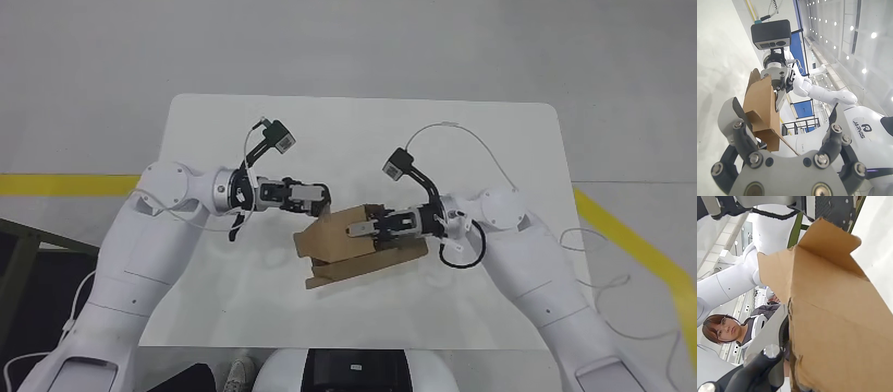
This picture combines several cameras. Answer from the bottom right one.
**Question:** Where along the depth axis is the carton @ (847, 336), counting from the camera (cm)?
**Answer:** 7.6 centimetres

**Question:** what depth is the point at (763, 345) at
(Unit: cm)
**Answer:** 9.1 centimetres

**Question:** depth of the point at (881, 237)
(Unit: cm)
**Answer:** 36.4 centimetres

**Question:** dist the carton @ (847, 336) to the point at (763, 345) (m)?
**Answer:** 0.044 metres

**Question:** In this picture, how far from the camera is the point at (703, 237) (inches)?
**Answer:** 223.1 inches

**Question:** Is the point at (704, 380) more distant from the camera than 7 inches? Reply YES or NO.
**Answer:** YES

